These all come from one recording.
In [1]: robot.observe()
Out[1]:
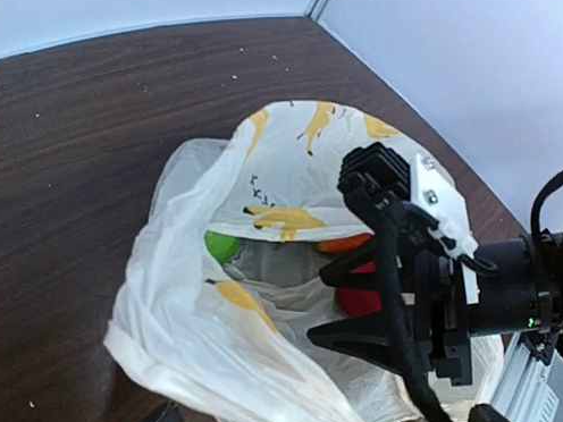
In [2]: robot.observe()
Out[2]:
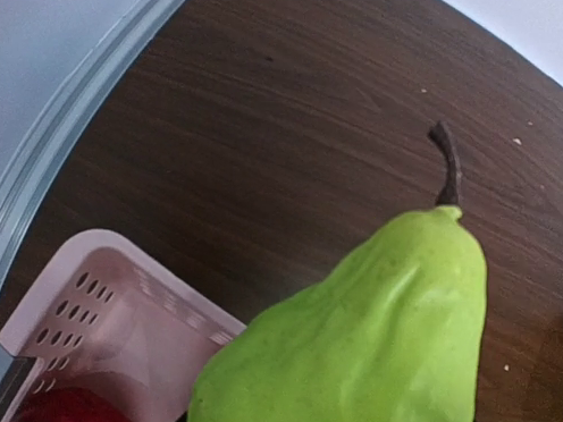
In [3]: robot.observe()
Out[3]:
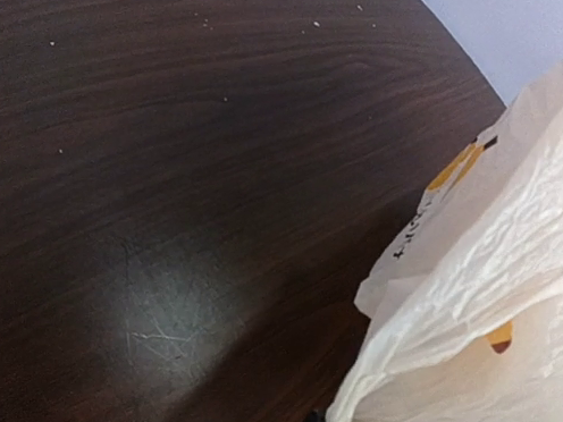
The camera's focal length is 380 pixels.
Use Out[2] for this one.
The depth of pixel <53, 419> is 12.6 centimeters.
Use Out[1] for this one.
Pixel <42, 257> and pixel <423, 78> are 72.3 centimeters apart.
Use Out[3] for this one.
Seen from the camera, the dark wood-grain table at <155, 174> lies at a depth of 24.7 centimeters.
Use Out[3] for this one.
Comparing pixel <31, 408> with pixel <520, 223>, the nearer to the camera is pixel <520, 223>.
